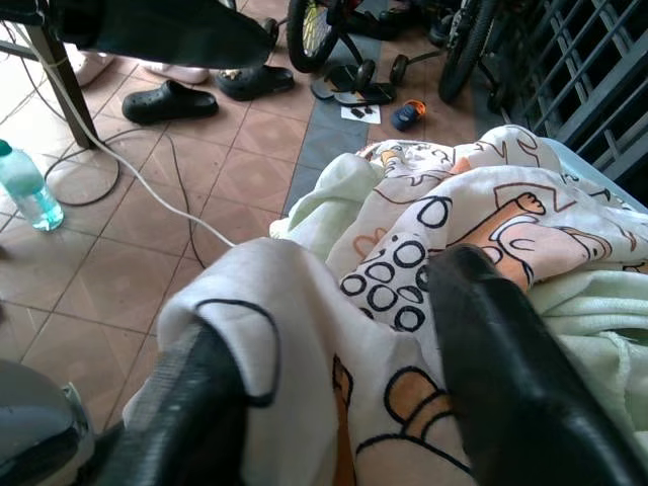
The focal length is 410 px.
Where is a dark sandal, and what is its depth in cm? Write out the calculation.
Location: (172, 101)
Edge pixels: (123, 106), (211, 95)
Size in pixels = sqrt((211 - 123)^2 + (106 - 95)^2) = 89 px
True size: about 24.6 cm
Distance = focal length * true size / size in pixels = 410 * 24.6 / 89 = 113.3 cm
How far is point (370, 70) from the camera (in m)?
1.343
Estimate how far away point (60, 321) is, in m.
0.837
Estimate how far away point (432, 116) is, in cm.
136.3
